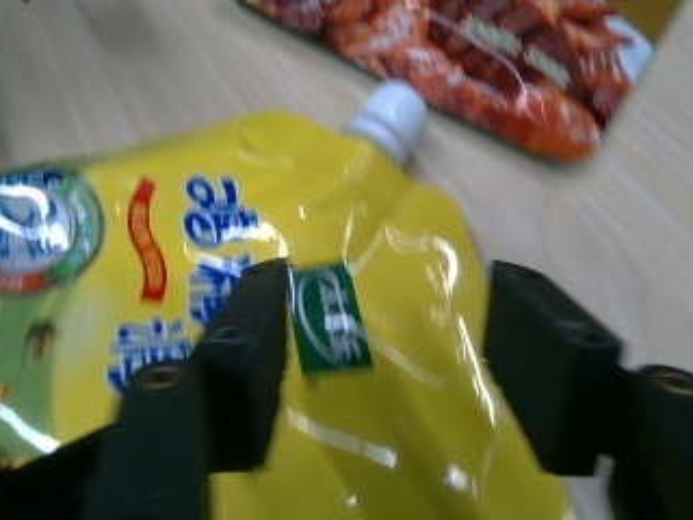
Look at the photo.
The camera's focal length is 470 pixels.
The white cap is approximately 0.019 meters in width.
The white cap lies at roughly 0.141 meters from the camera.
